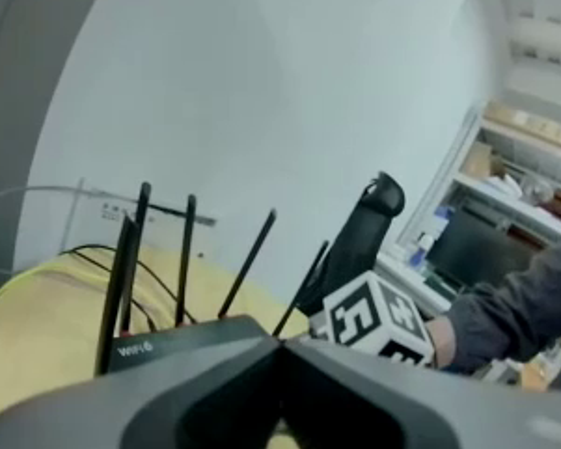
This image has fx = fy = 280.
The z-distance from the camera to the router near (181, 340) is 32.7 cm.
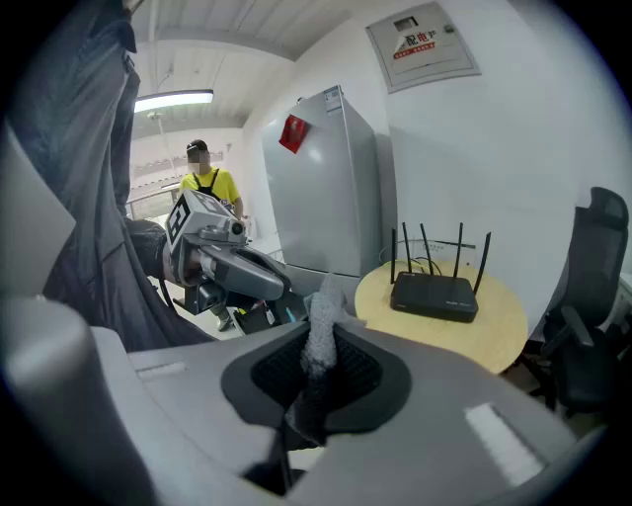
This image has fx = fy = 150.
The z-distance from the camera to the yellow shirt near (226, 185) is 126.7 cm.
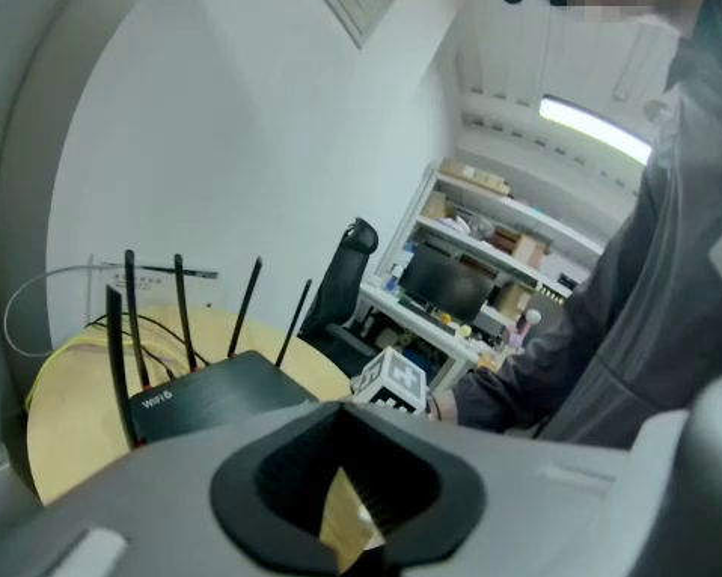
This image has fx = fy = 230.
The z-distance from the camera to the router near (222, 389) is 27.4 cm.
